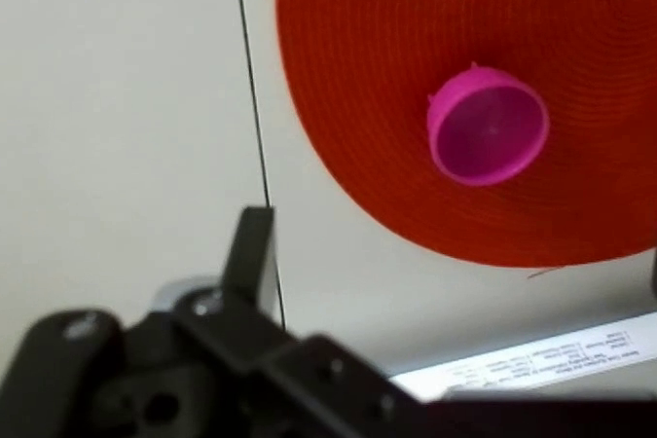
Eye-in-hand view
**Is the measured width of the pink bowl at x=487, y=120 below 9.8 cm? Answer yes or no.**
Yes

**To place the pink bowl at x=487, y=120 at the horizontal centre of the image, should we move it left or right?**
Left

